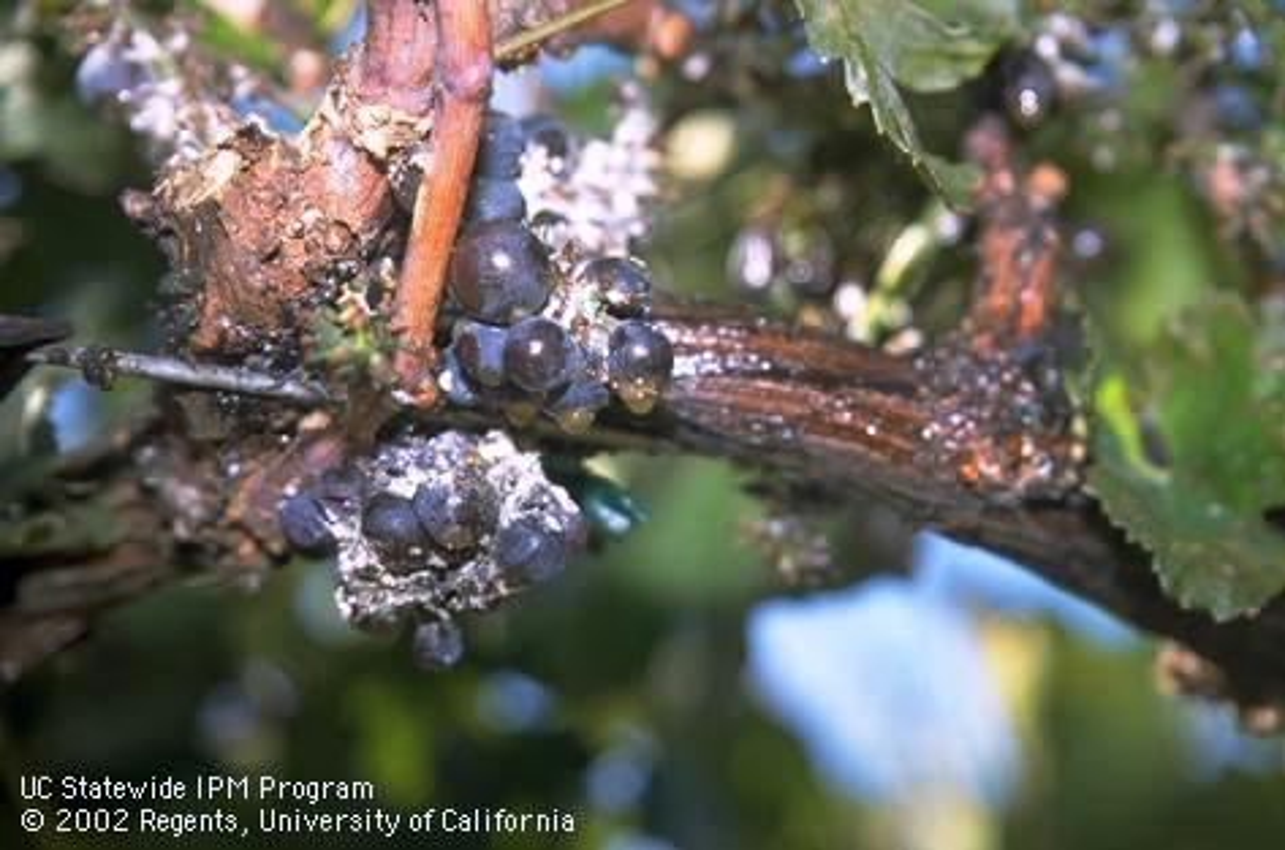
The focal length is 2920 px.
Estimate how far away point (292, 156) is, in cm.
46.2
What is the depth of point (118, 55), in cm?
56.6
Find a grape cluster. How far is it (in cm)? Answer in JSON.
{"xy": [544, 297], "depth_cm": 46.2}
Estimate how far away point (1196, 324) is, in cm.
59.2
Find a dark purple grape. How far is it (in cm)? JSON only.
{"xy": [498, 272], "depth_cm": 45.6}
